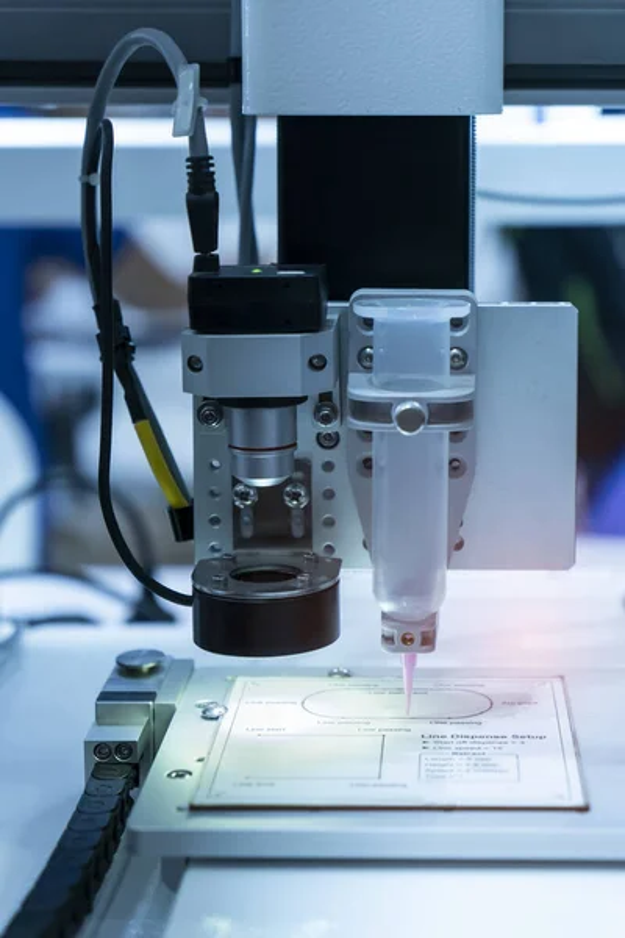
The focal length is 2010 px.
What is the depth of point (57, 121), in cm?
99.8
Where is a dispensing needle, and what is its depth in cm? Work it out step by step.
Pixel: (408, 677)
Edge pixels: (407, 715), (410, 652)
Apparent size = sqrt((410 - 407)^2 + (715 - 652)^2) = 63 px
Real size ≈ 2.2 cm
Distance from the camera = focal length * real size / apparent size = 2010 * 2.2 / 63 = 70.2 cm
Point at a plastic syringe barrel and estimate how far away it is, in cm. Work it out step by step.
Pixel: (411, 465)
Edge pixels: (411, 299), (411, 649)
Apparent size = 649 - 299 = 350 px
Real size ≈ 11.6 cm
Distance from the camera = focal length * real size / apparent size = 2010 * 11.6 / 350 = 66.6 cm
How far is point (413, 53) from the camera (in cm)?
66.0
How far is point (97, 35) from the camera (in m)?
0.86
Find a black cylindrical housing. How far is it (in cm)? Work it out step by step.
Pixel: (266, 624)
Edge pixels: (194, 627), (339, 619)
Apparent size = sqrt((339 - 194)^2 + (627 - 619)^2) = 145 px
Real size ≈ 4.9 cm
Distance from the camera = focal length * real size / apparent size = 2010 * 4.9 / 145 = 67.9 cm
